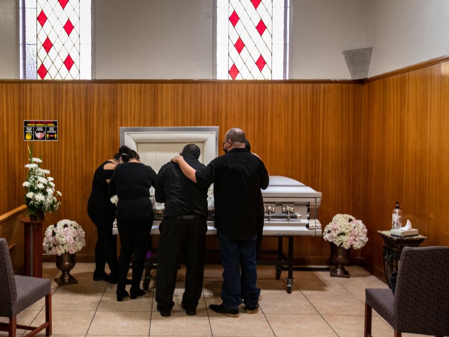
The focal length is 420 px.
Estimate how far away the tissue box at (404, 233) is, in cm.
371.1
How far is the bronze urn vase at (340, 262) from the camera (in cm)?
456.2
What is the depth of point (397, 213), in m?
3.980
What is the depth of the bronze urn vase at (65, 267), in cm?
429.3
